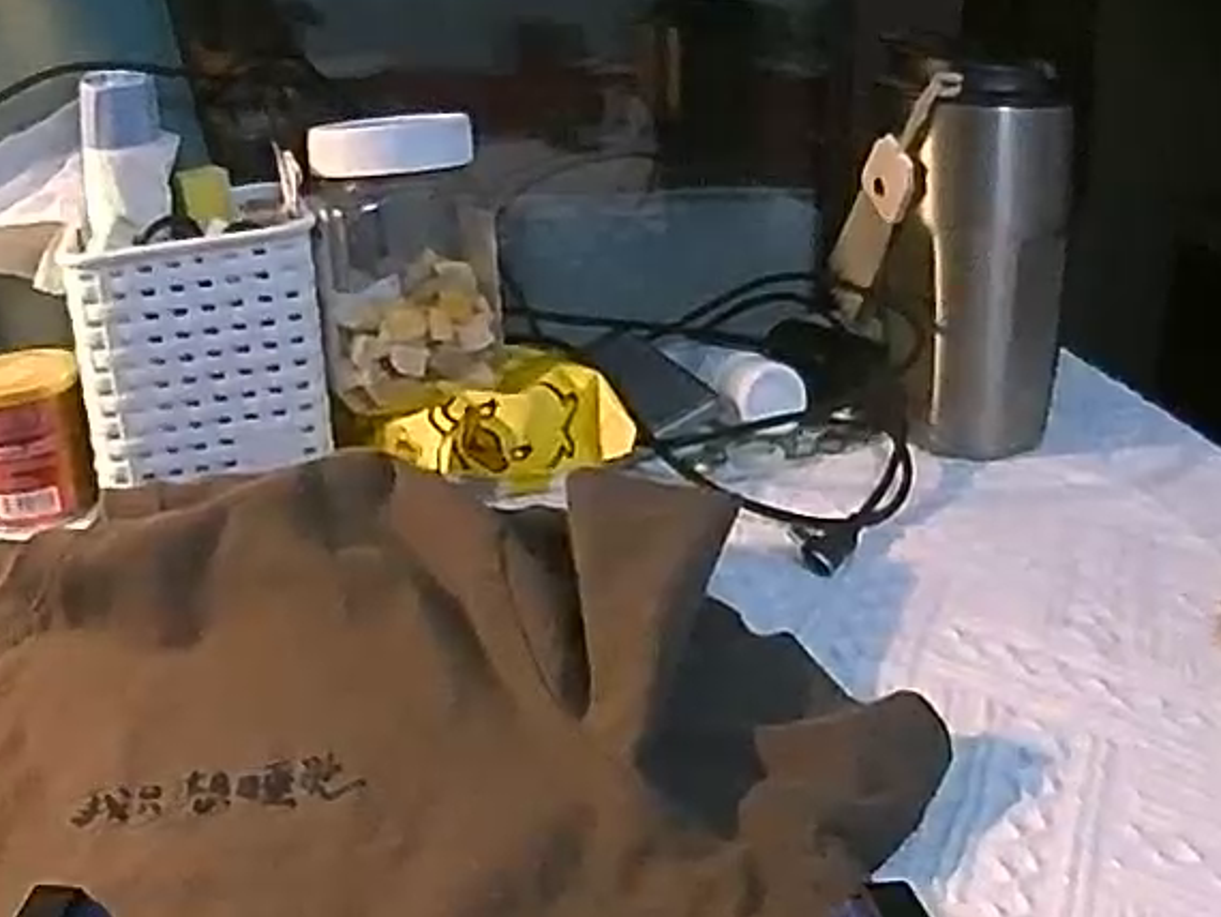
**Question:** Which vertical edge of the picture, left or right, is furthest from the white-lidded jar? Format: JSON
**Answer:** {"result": "right"}

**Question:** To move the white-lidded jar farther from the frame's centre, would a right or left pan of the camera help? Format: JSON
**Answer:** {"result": "right"}

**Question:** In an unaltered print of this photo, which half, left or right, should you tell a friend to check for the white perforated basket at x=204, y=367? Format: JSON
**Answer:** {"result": "left"}

